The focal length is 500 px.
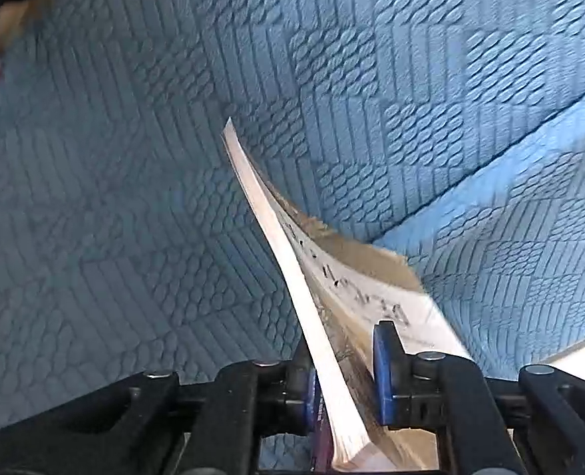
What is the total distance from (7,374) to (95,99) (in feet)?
0.679

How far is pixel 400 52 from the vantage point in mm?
330

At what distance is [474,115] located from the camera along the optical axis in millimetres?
357

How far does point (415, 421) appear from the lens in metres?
0.098

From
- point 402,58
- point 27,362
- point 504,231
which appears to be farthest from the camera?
point 504,231

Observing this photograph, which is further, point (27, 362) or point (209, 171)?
point (209, 171)

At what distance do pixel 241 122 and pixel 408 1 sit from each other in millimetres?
157

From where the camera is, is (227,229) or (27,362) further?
(227,229)

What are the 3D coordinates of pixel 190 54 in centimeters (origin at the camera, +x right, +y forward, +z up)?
(-7.6, 33.9, 13.1)

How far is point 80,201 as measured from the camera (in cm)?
31.0

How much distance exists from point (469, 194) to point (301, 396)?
13.05 inches

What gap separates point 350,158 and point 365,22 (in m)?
0.118

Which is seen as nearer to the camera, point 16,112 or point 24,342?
point 24,342

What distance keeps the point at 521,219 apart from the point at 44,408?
39.2cm

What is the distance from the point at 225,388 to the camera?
92 millimetres

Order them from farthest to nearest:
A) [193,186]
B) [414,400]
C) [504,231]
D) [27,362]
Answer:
[504,231] → [193,186] → [27,362] → [414,400]

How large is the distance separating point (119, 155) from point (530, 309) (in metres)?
0.460

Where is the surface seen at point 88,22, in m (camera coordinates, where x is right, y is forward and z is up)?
(-0.151, 0.315, 0.151)

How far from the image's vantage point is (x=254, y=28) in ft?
1.075

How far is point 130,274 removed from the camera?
1.027 ft

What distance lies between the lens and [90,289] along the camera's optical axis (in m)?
0.288

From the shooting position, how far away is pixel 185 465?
0.067m

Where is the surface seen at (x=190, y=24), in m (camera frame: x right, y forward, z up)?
(-0.074, 0.323, 0.148)
